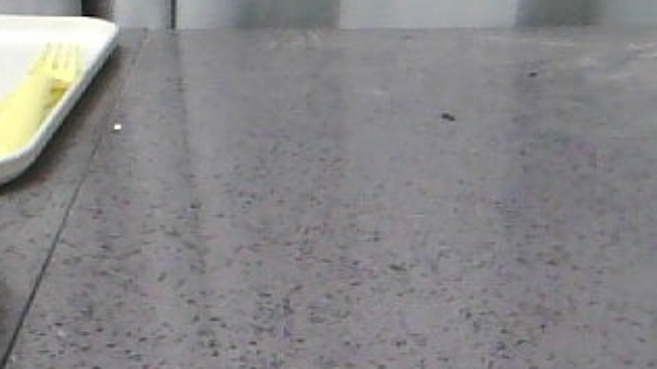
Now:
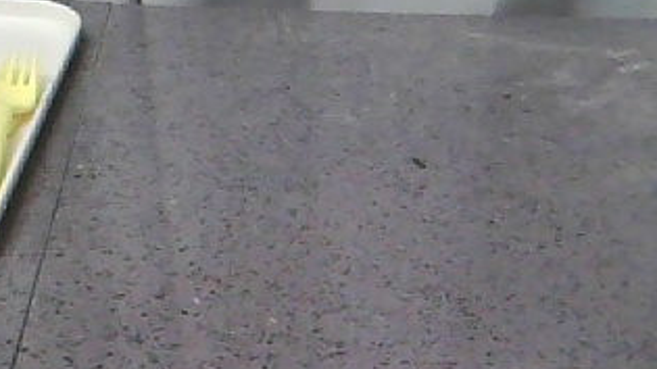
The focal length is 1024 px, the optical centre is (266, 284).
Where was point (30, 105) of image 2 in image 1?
[67, 80]
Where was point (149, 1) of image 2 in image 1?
[183, 26]
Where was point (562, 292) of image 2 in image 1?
[598, 194]
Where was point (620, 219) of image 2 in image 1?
[653, 147]
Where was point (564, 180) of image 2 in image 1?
[593, 124]
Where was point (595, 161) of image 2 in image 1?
[623, 112]
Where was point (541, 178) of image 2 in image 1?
[570, 123]
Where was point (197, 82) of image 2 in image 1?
[229, 73]
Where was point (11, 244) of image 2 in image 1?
[50, 174]
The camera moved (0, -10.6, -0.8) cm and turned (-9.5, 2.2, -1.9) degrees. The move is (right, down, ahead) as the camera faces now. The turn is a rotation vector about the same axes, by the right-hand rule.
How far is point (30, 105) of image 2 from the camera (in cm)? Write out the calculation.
Same point in image 1: (67, 80)
Lens distortion: small
Without the rotation = (67, 80) rotated by (9.5, -2.2, 1.9) degrees = (25, -115)
Parallax in y = -115 - 105 = -220 px
Pixels from centre = -115 - 284 = -399 px
Depth = (focal length × move down - pixels from centre × move ahead) / parallax = (1024 × (-10.6) - (-399) × (-0.8)) / (-220) = (-10854.4 - 319.2) / (-220) = -11173.6 / (-220) = 50.8 cm
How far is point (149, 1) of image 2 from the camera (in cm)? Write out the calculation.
Same point in image 1: (183, 26)
Lens distortion: small
Without the rotation = (183, 26) rotated by (9.5, -2.2, 1.9) degrees = (149, -169)
Parallax in y = -169 - 1 = -170 px
Pixels from centre = -169 - 284 = -453 px
Depth = (focal length × move down - pixels from centre × move ahead) / parallax = (1024 × (-10.6) - (-453) × (-0.8)) / (-170) = (-10854.4 - 362.4) / (-170) = -11216.8 / (-170) = 66.0 cm
